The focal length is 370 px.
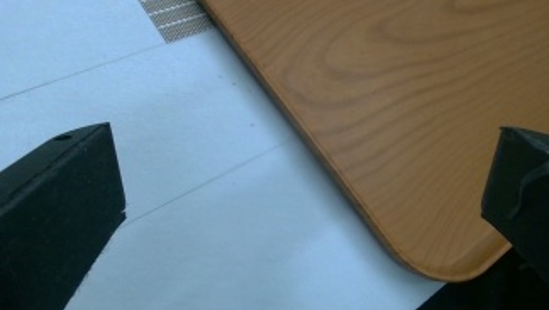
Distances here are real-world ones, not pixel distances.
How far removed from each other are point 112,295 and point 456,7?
29.4 cm

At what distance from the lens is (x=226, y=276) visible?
0.166 m

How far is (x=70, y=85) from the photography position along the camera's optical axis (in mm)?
200

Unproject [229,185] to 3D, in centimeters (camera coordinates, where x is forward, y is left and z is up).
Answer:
(18.8, 2.3, -1.6)

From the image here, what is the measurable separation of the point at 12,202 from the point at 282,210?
0.138m

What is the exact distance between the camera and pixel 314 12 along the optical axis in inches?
9.91

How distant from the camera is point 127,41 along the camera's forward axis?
221mm

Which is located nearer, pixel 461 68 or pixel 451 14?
pixel 461 68

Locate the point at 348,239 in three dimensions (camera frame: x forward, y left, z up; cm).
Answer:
(18.4, -3.7, -4.3)

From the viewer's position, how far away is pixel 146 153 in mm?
189

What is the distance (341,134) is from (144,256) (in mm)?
121

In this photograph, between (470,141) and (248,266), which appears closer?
(248,266)

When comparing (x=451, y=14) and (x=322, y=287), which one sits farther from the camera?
(x=451, y=14)

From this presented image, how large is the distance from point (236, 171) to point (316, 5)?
0.136m

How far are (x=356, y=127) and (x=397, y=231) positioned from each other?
63 mm

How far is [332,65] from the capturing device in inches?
9.16

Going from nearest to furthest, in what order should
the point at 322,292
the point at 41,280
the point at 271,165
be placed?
the point at 41,280, the point at 322,292, the point at 271,165

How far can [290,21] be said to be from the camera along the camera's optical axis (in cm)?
24.4

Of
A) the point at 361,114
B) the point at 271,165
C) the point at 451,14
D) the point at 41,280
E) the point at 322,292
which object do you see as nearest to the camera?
the point at 41,280

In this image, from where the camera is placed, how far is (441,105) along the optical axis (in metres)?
0.231

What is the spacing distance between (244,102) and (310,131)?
0.042 metres

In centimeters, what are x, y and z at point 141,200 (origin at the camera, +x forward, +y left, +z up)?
(17.7, 6.4, -2.2)

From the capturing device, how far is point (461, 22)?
0.271 metres
